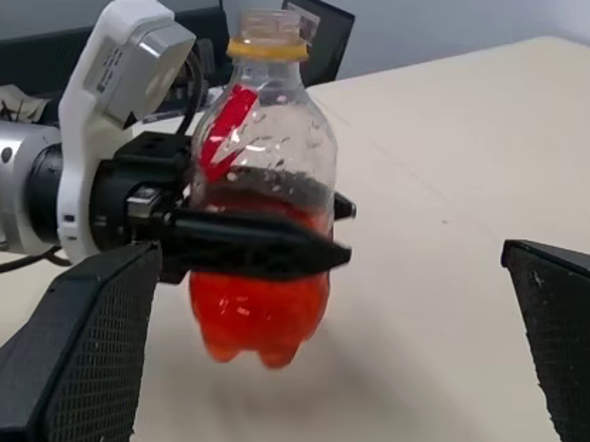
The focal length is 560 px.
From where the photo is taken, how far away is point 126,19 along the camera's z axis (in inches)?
7.78

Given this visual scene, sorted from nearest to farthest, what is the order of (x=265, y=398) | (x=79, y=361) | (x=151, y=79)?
1. (x=79, y=361)
2. (x=151, y=79)
3. (x=265, y=398)

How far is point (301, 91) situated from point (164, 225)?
77mm

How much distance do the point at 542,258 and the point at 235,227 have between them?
0.473 ft

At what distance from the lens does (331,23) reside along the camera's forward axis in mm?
890

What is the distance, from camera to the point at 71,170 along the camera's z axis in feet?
0.72

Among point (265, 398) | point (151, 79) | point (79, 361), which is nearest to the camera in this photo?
point (79, 361)

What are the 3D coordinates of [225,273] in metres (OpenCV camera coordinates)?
(-0.029, 0.022, 0.230)

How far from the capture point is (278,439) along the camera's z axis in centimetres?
28.2

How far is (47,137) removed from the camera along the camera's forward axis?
250 mm

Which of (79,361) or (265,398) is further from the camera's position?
(265,398)

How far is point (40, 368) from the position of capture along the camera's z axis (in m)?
0.06

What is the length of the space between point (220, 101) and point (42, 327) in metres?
0.17

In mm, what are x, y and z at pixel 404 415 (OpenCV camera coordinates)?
(55, 99, 290)

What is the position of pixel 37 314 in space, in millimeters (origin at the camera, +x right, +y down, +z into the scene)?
(-33, 12, 70)

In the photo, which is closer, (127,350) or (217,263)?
(127,350)

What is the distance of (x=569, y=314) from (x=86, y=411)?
6.8 centimetres

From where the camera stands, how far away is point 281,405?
0.30 m

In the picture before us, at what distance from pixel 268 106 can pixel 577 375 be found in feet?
0.53

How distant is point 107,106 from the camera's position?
0.699 ft

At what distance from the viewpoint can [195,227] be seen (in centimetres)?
22.3

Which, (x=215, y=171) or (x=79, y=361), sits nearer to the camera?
(x=79, y=361)

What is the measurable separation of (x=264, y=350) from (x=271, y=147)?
0.295ft
